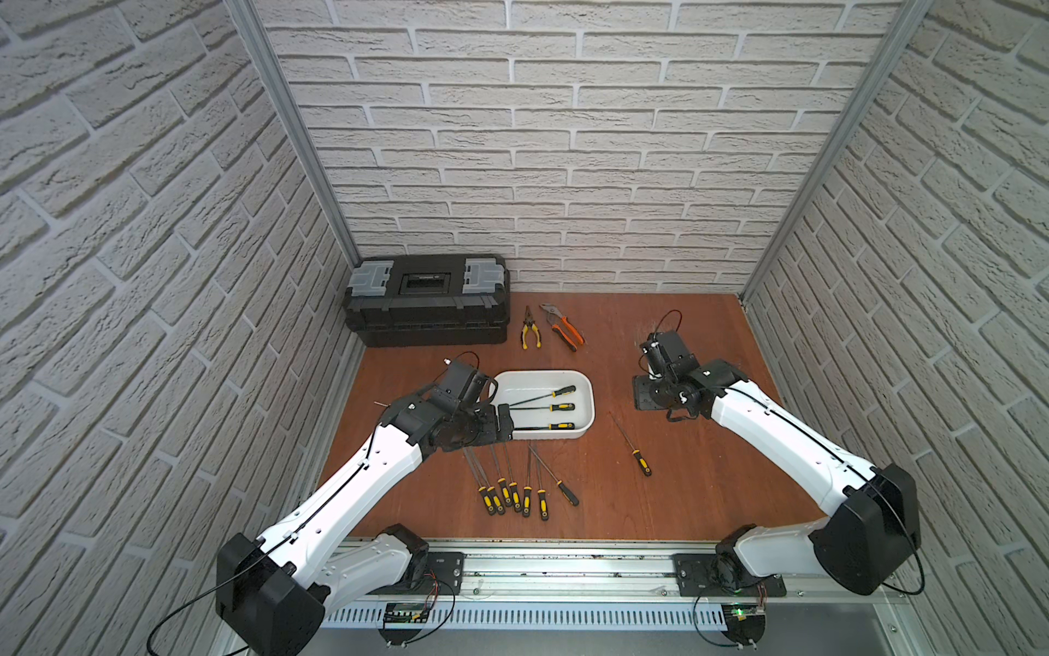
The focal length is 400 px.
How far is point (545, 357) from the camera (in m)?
1.080
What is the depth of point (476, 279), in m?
1.014
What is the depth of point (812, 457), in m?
0.460
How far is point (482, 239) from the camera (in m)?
1.122
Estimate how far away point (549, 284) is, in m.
1.253
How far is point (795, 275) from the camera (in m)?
1.046
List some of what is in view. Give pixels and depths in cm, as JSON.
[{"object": "flat file", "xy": [484, 492], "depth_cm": 85.0}, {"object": "black handled round file", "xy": [572, 498], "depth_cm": 84.0}, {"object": "orange handled pliers", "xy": [555, 319], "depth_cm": 116.0}, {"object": "black plastic toolbox", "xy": [463, 298], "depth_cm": 97.9}, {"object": "yellow handled pliers", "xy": [528, 322], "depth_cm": 114.4}]
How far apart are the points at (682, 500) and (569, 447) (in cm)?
26.5
